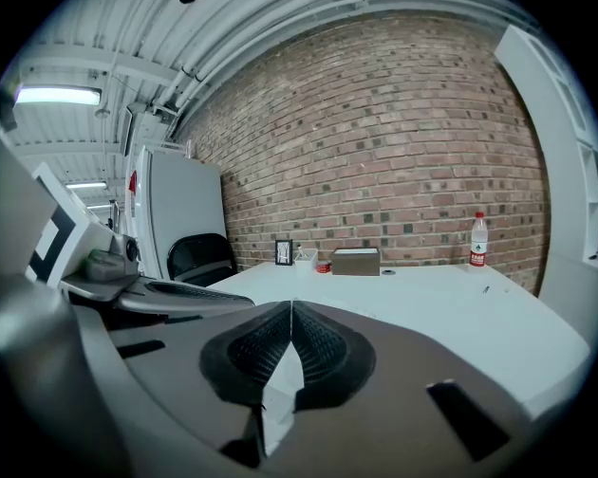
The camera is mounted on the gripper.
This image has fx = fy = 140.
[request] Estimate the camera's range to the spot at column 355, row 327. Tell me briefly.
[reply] The depth is 2.7 inches.
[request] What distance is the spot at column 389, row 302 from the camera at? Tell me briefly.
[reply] 14.1 inches, roughly.
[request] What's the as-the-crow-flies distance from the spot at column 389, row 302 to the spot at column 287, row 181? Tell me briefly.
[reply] Best guess: 29.0 inches.
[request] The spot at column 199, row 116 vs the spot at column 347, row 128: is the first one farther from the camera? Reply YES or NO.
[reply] YES.
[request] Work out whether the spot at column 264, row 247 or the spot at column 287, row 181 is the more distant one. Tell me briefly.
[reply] The spot at column 264, row 247 is more distant.
